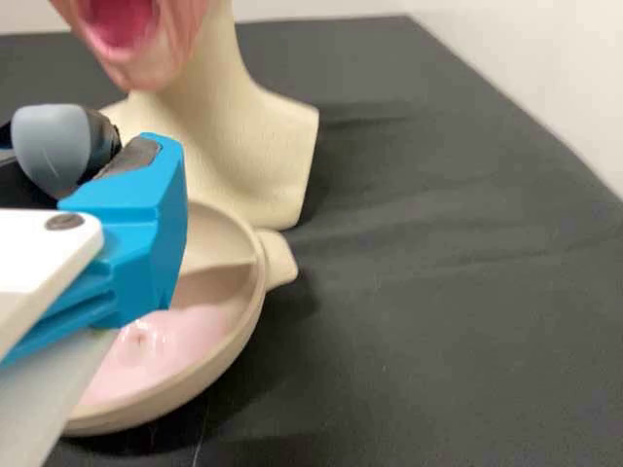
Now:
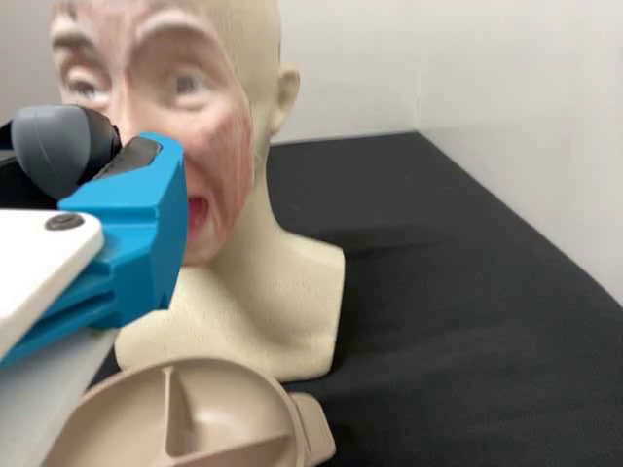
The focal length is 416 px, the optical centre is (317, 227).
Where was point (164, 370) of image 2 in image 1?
hidden
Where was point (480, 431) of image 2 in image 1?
[439, 271]
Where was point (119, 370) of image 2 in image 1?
hidden
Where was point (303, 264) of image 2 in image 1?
[273, 115]
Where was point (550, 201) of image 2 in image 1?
[538, 73]
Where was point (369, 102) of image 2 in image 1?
out of view
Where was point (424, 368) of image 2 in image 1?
[392, 222]
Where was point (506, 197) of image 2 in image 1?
[494, 75]
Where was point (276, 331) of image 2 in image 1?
[244, 181]
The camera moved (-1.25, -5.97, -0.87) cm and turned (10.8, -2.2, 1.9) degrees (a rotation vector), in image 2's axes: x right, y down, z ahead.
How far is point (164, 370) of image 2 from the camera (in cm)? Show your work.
Same point in image 1: hidden, so can't triangulate
Depth by eye ~ 32.5 cm
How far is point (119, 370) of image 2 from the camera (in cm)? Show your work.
Same point in image 1: hidden, so can't triangulate
Depth by eye ~ 38.7 cm
